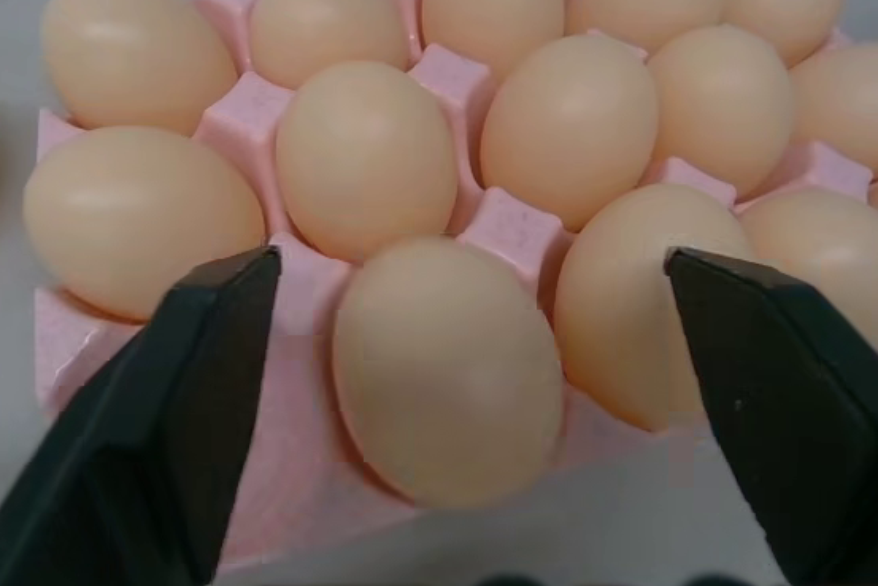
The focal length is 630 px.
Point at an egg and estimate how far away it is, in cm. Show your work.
Position in the image: (448, 377)
Opposite edges: (418, 240), (475, 505)
Apparent size = sqrt((475 - 418)^2 + (505 - 240)^2) = 271 px
Real size: about 4.7 cm
Depth = focal length * real size / apparent size = 630 * 4.7 / 271 = 10.9 cm
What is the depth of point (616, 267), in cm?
11.4
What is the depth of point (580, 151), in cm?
13.2
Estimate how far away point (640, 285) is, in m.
0.112
